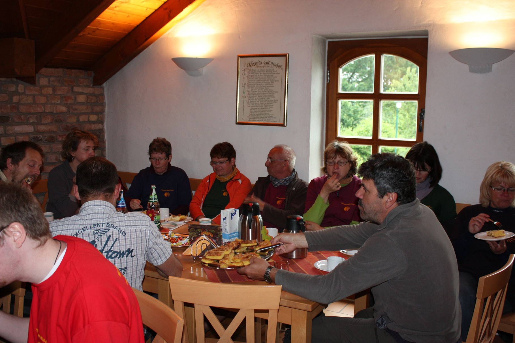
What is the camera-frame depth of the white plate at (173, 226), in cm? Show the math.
Opposite edges: (161, 222), (184, 224)
True span across the view ≈ 15.1 cm
Span in pixels = √((184 - 161)² + (224 - 222)²) = 23 px
Focal length ≈ 430 px
Depth = focal length × true span / span in pixels = 430 × 15.1 / 23 = 282.3 cm
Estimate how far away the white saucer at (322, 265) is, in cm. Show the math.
Opposite edges: (313, 264), (331, 269)
True span across the view ≈ 9.2 cm
Span in pixels = √((331 - 313)² + (269 - 264)²) = 19 px
Depth = focal length × true span / span in pixels = 430 × 9.2 / 19 = 208.2 cm
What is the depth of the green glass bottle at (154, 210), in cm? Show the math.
Opposite edges: (155, 185), (157, 229)
True span across the view ≈ 28.8 cm
Span in pixels = √((157 - 155)² + (229 - 185)²) = 44 px
Depth = focal length × true span / span in pixels = 430 × 28.8 / 44 = 281.5 cm
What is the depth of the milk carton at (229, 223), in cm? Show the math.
Opposite edges: (229, 208), (230, 241)
True span across the view ≈ 18.8 cm
Span in pixels = √((230 - 229)² + (241 - 208)²) = 33 px
Depth = focal length × true span / span in pixels = 430 × 18.8 / 33 = 245.0 cm
